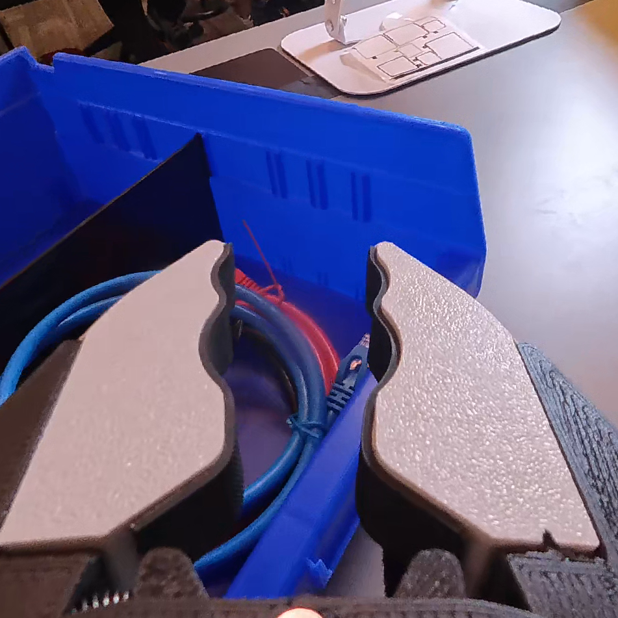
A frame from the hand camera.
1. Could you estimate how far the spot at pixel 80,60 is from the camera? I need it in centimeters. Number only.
28.4
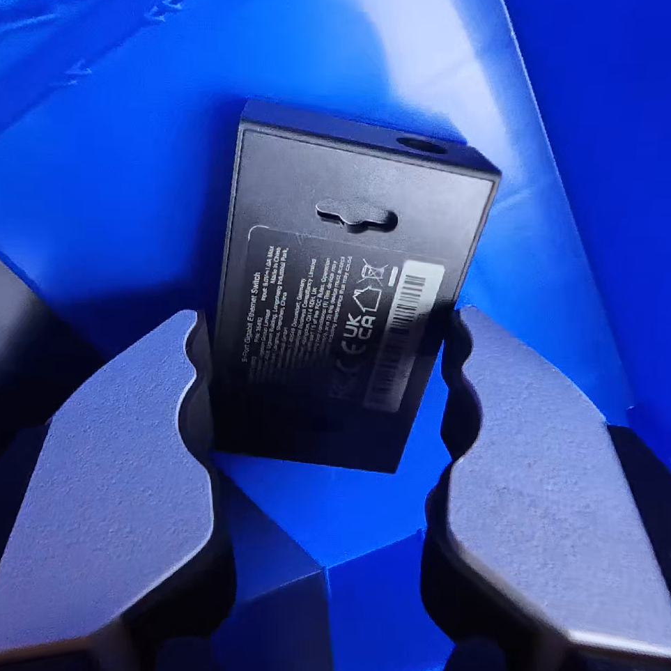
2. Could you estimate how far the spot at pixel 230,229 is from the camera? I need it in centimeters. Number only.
12.0
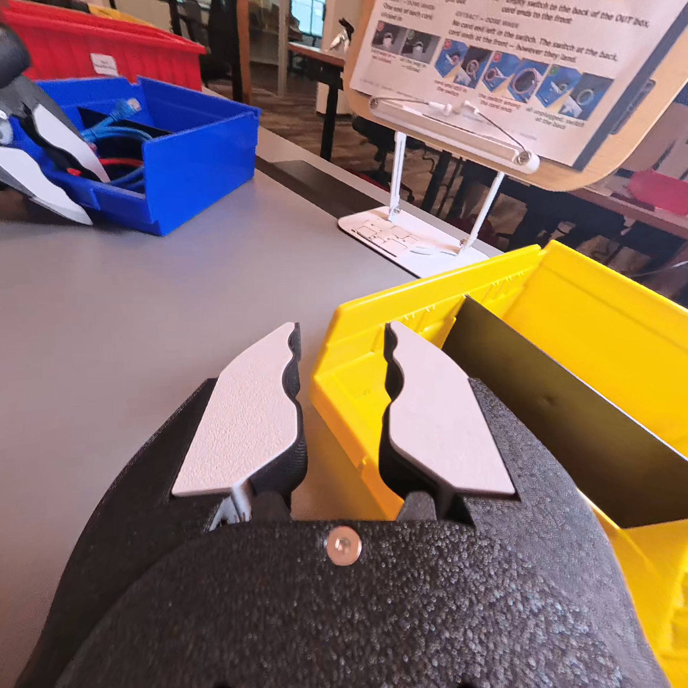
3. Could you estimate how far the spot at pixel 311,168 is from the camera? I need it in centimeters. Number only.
62.8
